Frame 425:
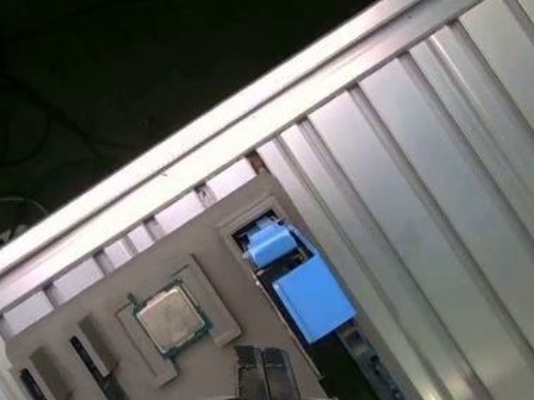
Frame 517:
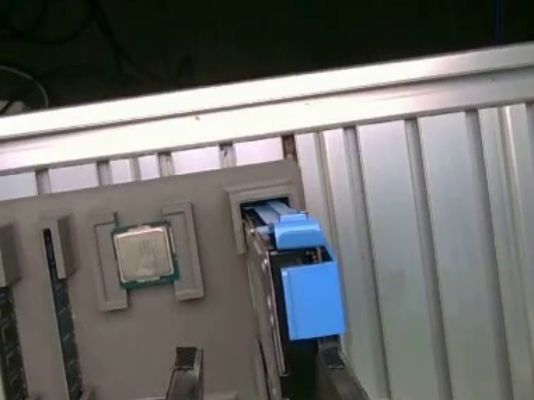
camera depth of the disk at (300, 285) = 201 mm
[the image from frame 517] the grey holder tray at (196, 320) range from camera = 353 mm
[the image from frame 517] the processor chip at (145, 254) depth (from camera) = 335 mm
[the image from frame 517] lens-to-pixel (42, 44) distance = 1135 mm
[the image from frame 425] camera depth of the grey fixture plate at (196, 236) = 356 mm
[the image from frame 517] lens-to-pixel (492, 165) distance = 368 mm
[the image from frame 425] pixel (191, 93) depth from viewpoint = 1183 mm
